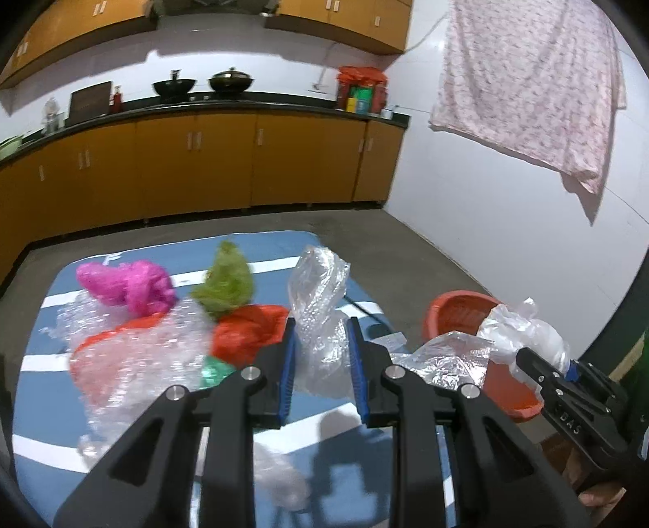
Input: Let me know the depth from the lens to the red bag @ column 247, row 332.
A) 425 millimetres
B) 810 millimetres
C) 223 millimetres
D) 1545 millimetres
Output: C)
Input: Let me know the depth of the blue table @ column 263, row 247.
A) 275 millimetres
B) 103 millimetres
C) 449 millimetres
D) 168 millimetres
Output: C)
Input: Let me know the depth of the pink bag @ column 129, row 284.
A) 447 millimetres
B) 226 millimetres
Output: B)
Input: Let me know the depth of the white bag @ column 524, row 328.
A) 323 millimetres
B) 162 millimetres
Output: B)
